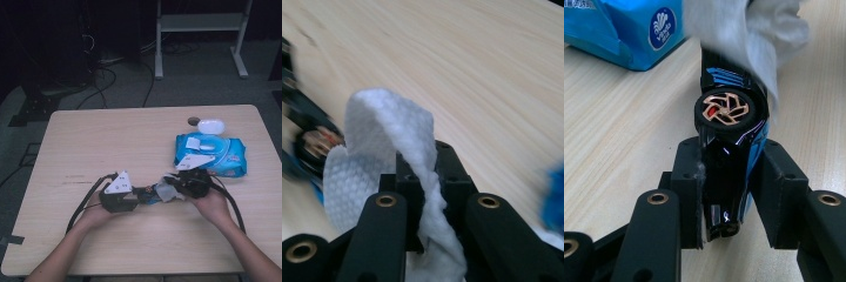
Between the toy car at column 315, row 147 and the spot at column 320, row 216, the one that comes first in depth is the toy car at column 315, row 147.
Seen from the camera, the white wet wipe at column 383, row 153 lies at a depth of 10.3 cm.
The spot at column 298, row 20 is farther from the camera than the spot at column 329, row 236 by 14.6 cm.
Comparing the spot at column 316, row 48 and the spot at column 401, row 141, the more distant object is the spot at column 316, row 48.
